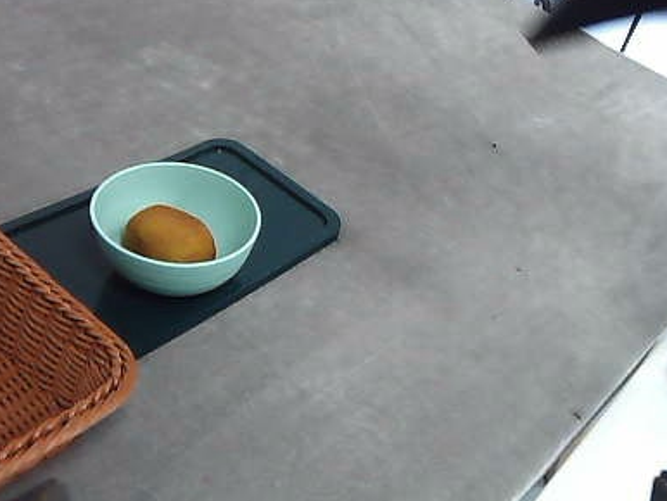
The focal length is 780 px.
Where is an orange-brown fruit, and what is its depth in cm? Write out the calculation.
Position in the image: (170, 235)
Opposite edges: (128, 222), (217, 251)
Span in the image = sqrt((217 - 128)^2 + (251 - 222)^2) = 94 px
Real span ≈ 6.8 cm
Depth = focal length * real span / span in the image = 780 * 6.8 / 94 = 56.4 cm
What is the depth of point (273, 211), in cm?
68.9
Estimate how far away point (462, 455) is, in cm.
54.3
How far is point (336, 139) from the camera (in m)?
0.794
